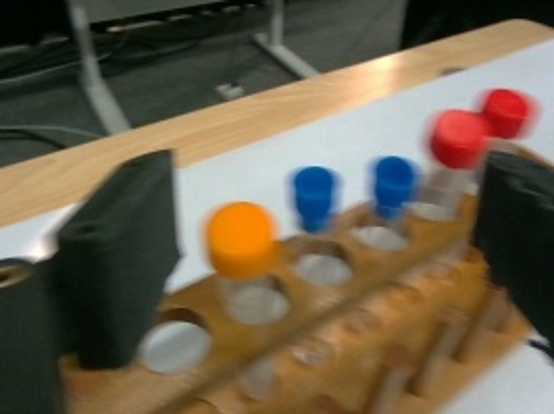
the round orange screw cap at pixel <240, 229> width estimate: 1.8 cm
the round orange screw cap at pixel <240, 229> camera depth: 12.7 cm
